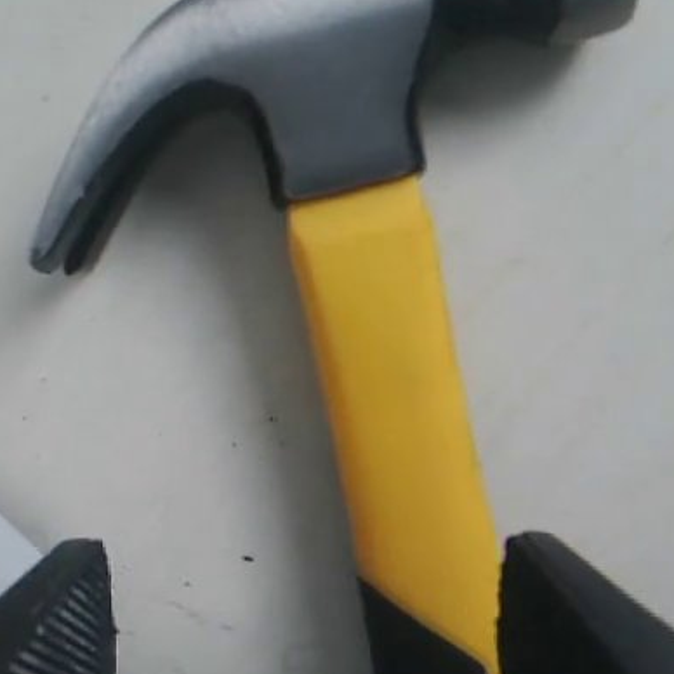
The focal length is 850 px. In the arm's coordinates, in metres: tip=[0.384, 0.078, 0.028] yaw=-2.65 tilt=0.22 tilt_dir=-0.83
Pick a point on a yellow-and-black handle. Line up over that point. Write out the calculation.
Yellow-and-black handle: pixel (372, 379)
Going straight down, the gripper lands at: (314, 500)
Error right in the image ≈ 0.010 m
Error up in the image ≈ 0.027 m
Image right, in the arm's axes = (cos(yaw), sin(yaw)) = (cos(-2.65), sin(-2.65)) = (-0.882, -0.472)
Image up, in the arm's axes = (-sin(yaw), cos(yaw)) = (0.472, -0.882)
Move = error right · image right + error up · image up = 0.010 · (-0.882, -0.472) + 0.027 · (0.472, -0.882) = (0.004, -0.029) m
Goal = tip + move = (0.384, 0.078) + (0.004, -0.029) = (0.388, 0.049) m
Distance to move = √(0.004² + (-0.029)²) = 0.029 m
Lined up before moving (within 0.02 m)? 0.029 ≥ 0.02, so no
